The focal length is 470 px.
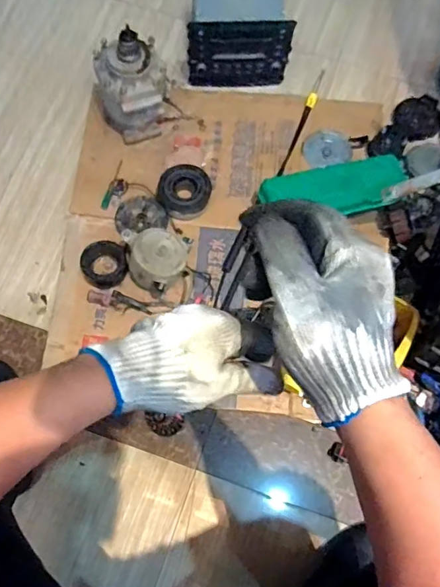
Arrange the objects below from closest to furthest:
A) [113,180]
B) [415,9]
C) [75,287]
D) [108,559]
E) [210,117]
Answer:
[108,559] < [75,287] < [113,180] < [210,117] < [415,9]

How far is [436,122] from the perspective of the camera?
1.121 m

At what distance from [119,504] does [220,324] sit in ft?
1.825

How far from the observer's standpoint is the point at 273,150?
3.561 feet

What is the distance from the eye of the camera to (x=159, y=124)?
1089 mm

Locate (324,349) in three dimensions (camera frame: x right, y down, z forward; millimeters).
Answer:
(58, 33, 267)

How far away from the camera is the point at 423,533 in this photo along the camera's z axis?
0.251 m

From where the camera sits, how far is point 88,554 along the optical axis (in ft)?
2.297

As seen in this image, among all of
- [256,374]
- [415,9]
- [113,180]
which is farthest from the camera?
[415,9]

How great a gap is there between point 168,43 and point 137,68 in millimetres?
303

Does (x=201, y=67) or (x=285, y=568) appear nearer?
(x=285, y=568)

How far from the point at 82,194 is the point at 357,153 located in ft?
1.923

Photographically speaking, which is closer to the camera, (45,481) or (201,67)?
(45,481)

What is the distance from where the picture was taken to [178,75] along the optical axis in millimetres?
1176

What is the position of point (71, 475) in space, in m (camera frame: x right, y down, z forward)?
(-0.261, 0.318, 0.753)

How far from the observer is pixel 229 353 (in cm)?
34.5

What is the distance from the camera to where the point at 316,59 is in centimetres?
121.3

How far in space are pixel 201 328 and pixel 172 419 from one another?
0.493 meters

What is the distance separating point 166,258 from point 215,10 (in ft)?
1.822

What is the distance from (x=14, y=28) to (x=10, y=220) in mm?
551

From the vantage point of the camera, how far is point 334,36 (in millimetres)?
1251

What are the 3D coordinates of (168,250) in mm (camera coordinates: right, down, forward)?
(-98, -72, 882)
